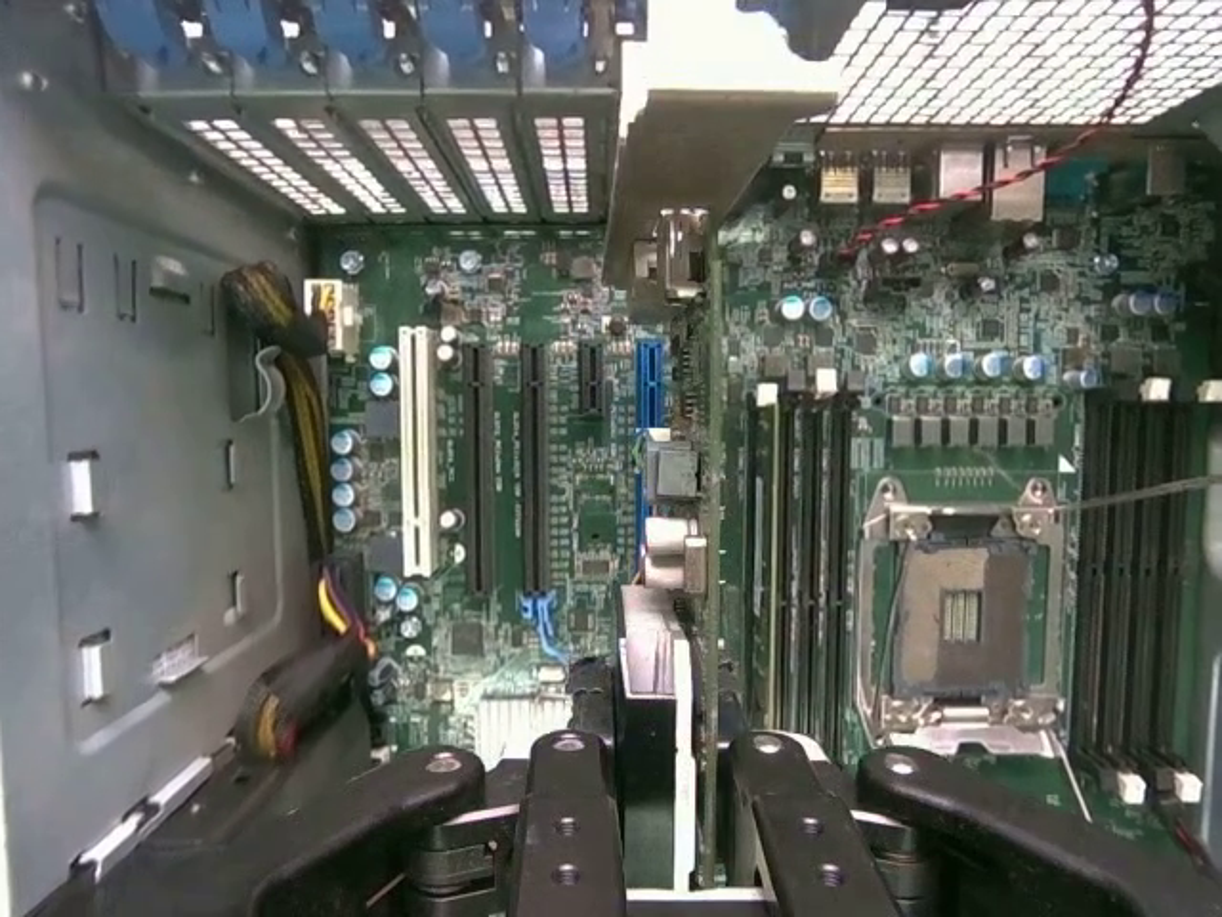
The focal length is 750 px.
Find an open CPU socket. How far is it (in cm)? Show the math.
Location: (961, 614)
Edge pixels: (957, 748), (961, 505)
Apparent span = sqrt((961 - 957)^2 + (748 - 505)^2) = 243 px
Actual span: about 8.8 cm
Distance from the camera = focal length * actual span / apparent span = 750 * 8.8 / 243 = 27.2 cm
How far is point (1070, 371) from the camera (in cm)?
27.1
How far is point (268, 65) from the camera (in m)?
0.156
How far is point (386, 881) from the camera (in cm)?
9.5
